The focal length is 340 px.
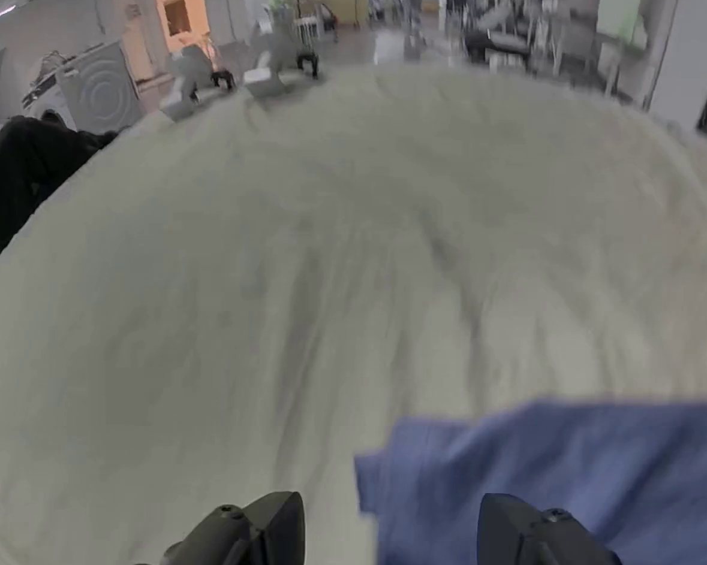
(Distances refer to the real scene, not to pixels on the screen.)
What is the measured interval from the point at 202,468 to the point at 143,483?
0.153 feet

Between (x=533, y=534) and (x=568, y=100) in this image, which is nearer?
(x=533, y=534)

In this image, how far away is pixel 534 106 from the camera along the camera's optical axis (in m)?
0.571

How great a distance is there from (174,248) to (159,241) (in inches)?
1.23

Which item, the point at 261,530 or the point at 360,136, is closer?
the point at 261,530

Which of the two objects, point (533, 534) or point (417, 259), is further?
point (417, 259)

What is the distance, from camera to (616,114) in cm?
62.2

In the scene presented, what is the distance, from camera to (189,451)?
177 mm

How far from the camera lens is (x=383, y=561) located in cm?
12.8

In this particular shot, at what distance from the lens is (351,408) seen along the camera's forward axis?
18.9cm

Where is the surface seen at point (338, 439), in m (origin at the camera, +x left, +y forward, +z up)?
(0.010, 0.177, -0.087)

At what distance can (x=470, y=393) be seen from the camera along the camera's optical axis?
0.186 metres

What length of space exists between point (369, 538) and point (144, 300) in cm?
26.1

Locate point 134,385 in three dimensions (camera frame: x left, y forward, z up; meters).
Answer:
(0.164, 0.212, -0.067)

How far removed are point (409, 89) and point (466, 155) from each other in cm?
33.0

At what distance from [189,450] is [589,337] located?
28.4 cm

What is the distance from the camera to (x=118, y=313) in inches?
10.43

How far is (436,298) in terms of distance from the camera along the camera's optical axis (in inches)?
9.40

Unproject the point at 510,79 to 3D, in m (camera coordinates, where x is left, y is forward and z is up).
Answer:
(-0.376, 0.735, 0.547)

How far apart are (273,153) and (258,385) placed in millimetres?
331

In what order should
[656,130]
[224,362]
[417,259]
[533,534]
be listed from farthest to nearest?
[656,130]
[417,259]
[224,362]
[533,534]

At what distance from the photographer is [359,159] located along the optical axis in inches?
15.51

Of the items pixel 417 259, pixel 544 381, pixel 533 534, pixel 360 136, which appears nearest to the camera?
pixel 533 534
